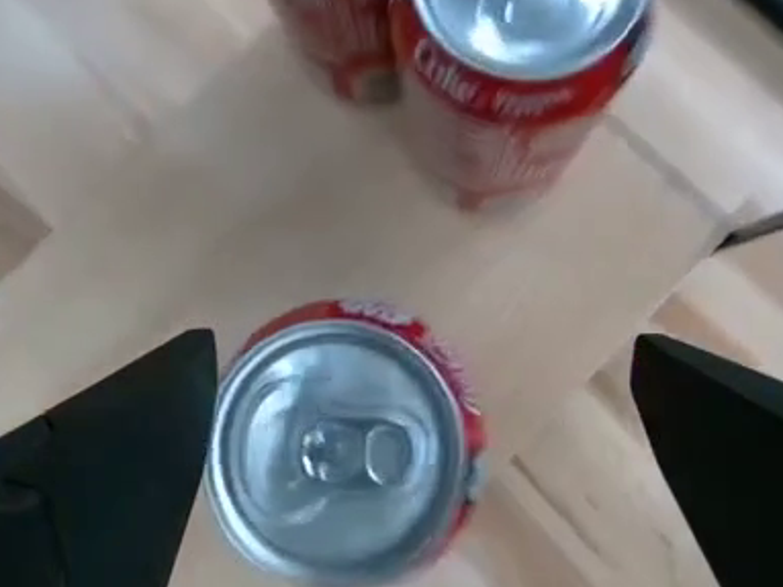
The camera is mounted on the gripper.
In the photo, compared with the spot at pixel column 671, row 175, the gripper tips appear lower.
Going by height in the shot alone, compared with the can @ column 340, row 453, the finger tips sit higher.
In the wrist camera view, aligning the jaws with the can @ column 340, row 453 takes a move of 1.8 cm left and 3.0 cm down.
